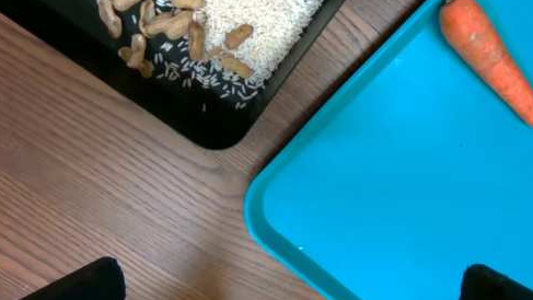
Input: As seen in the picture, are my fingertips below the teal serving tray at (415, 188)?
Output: Yes.
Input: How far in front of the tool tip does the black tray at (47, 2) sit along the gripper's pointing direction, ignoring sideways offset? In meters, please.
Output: Close to 0.205 m.
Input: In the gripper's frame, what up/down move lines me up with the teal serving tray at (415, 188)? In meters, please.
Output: Move the gripper 0.091 m down.
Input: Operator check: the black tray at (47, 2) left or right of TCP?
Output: Confirmed: left.
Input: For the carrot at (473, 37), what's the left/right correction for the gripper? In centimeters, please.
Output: Something like 12.2 cm to the right.
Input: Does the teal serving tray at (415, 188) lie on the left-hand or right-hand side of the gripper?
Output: Confirmed: right.
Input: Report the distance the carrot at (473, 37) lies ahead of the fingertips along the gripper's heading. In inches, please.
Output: Around 7.0 in forward.
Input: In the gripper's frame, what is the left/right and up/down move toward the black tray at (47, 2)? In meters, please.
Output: Shift 0.178 m to the left and 0.057 m up.
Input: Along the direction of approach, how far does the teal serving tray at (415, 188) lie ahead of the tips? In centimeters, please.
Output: The teal serving tray at (415, 188): 19.0 cm.
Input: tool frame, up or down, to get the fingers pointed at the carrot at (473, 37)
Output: For pointing at the carrot at (473, 37), the required vertical shift in the gripper's frame is up.
